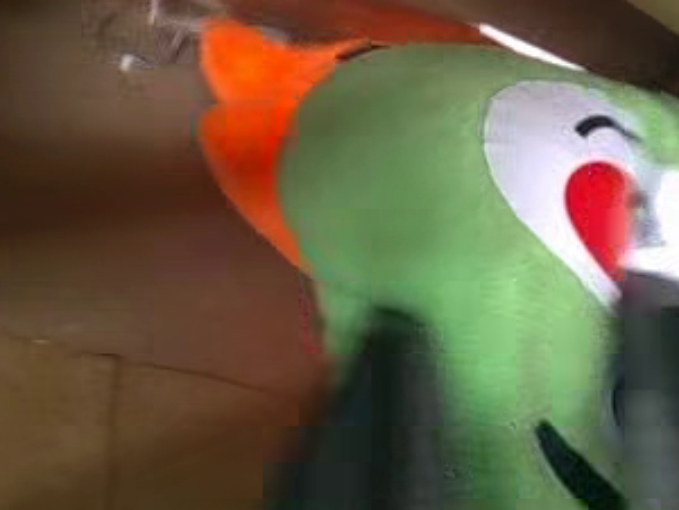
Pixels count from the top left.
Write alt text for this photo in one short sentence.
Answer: A green plush toy with orange parts and a red heart on a white patch is seen close up near dark gripper fingers.
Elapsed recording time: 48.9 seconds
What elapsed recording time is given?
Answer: 48.9 seconds
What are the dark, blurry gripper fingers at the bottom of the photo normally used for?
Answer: Grasping and holding objects
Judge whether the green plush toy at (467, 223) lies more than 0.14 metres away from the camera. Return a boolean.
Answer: false
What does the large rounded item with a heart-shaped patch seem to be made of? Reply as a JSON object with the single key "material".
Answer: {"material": "soft fabric"}
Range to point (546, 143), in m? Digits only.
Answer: 0.113
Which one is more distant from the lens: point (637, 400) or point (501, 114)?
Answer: point (501, 114)
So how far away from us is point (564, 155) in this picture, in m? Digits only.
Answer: 0.112
